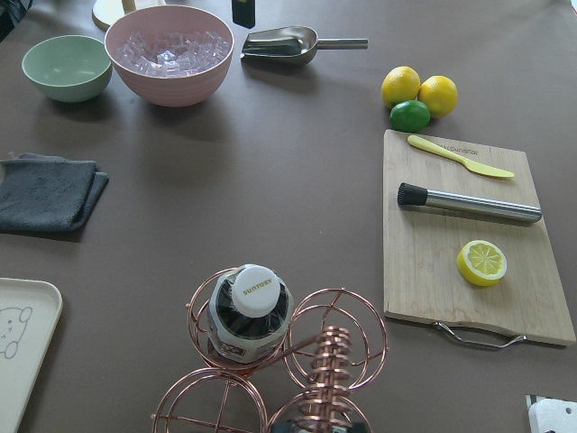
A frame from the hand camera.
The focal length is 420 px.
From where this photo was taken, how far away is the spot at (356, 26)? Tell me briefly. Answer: I'd estimate 90.3cm.
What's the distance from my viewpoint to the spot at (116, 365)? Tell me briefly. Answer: Close to 45.8cm.
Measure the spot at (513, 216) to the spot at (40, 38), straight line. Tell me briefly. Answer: I'd say 86.7cm.
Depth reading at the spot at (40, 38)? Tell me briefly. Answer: About 77.5cm from the camera.
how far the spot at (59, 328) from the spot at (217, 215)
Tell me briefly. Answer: That's roughly 23.4cm.
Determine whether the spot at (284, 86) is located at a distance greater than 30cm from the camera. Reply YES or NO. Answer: YES
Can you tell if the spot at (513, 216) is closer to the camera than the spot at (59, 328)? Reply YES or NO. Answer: NO
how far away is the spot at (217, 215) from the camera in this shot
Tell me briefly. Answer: It's 58.5cm away.
